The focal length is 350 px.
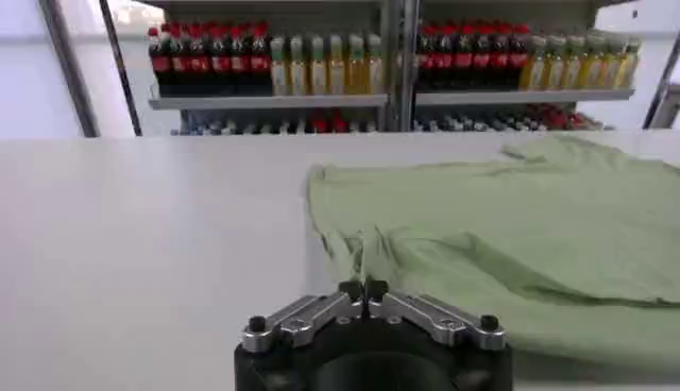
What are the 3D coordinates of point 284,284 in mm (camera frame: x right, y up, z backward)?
(-51, -75, -313)

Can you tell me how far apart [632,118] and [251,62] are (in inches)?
80.20

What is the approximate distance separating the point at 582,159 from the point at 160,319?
0.607 m

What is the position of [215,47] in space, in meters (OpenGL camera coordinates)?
(-0.446, 0.542, -1.237)

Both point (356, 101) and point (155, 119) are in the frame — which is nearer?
point (356, 101)

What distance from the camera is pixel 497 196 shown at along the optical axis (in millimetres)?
447

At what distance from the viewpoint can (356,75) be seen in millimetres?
1321

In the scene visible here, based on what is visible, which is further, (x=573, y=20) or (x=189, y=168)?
(x=573, y=20)

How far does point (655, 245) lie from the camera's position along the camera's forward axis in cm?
35.4

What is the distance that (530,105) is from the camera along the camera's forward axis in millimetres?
1604

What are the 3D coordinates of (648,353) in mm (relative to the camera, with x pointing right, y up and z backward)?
(208, -104, -236)

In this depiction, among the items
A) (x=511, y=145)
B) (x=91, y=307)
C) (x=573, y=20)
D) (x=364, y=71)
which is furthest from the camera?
(x=573, y=20)

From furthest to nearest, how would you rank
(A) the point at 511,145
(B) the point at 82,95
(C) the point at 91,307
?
(B) the point at 82,95 → (A) the point at 511,145 → (C) the point at 91,307

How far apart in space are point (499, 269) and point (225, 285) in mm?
251

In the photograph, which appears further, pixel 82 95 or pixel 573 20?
pixel 82 95

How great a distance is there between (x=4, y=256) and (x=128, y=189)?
152 mm

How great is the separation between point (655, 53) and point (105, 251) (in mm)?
2648

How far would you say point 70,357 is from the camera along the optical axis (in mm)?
247

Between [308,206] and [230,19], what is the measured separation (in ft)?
4.396

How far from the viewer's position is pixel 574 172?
0.501 m

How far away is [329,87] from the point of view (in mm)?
1327

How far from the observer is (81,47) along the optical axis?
1762 mm

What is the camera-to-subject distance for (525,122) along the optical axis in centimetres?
153.2
